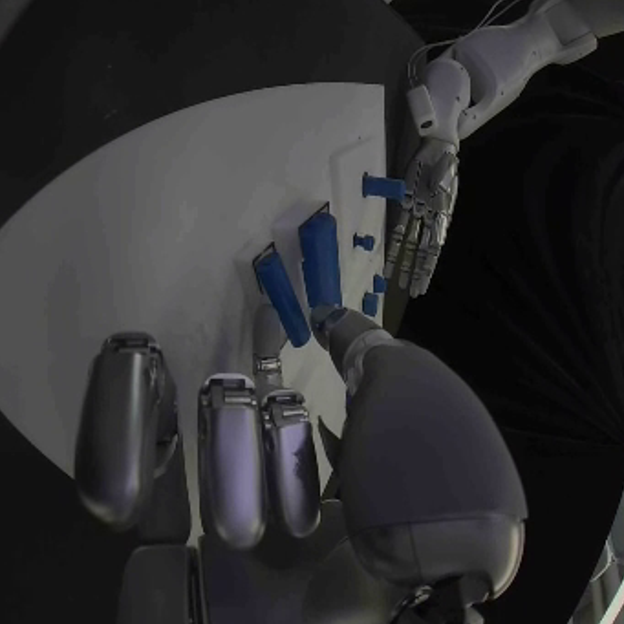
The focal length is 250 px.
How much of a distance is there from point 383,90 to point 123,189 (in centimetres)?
31.7

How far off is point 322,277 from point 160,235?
95 mm

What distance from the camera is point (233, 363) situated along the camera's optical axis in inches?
5.52

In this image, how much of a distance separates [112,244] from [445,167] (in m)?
0.386

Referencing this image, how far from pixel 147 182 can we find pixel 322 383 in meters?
0.215

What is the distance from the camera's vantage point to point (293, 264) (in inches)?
6.02

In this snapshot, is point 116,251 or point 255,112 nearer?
point 116,251

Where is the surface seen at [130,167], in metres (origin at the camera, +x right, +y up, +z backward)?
(-0.068, 0.047, -0.076)

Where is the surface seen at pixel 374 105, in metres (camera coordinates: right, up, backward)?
(0.069, 0.197, -0.252)

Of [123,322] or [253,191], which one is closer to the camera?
[123,322]

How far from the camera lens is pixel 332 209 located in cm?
20.6

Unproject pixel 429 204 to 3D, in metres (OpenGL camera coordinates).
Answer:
(0.170, 0.133, -0.332)

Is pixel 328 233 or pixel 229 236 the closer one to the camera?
pixel 229 236

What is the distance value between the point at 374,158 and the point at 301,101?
0.143 m

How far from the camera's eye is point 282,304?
0.438ft

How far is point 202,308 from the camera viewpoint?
116 mm

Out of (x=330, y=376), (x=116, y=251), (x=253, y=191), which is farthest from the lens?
(x=330, y=376)

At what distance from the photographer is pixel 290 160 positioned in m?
0.153

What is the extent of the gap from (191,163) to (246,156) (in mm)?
34

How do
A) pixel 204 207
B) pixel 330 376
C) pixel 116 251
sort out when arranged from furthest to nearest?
1. pixel 330 376
2. pixel 204 207
3. pixel 116 251

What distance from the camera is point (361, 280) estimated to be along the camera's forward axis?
0.303 meters

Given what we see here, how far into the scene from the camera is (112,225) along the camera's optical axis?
0.241 ft

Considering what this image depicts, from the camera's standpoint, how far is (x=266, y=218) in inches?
5.68
